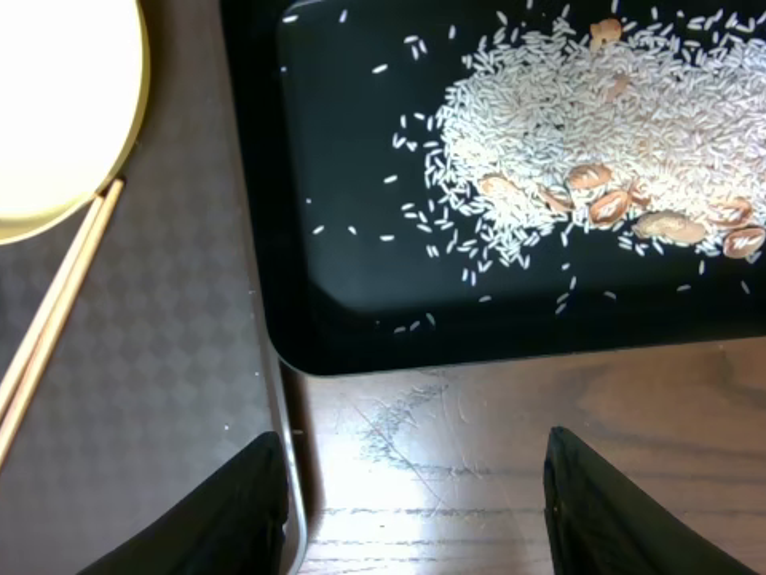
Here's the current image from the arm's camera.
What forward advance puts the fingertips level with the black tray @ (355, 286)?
Depth-wise, along the approach, the black tray @ (355, 286) lies in front of the fingers by 6.5 in.

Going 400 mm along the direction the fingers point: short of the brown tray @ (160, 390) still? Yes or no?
no

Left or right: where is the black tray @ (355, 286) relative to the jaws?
To center on the black tray @ (355, 286), the arm must translate left.

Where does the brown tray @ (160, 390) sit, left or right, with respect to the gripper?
Relative to my fingers, the brown tray @ (160, 390) is on my left.

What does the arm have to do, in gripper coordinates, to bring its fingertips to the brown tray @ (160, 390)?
The fingertips will meet the brown tray @ (160, 390) after a gripper-frame move of 5.2 in to the left, 3.8 in down and 6.2 in forward.

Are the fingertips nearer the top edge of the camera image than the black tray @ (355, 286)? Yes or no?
No.

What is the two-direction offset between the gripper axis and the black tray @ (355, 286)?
In the end effector's frame, pointing the fingers straight at the black tray @ (355, 286) calls for a shift of 1.0 in to the left and 1.5 in down.

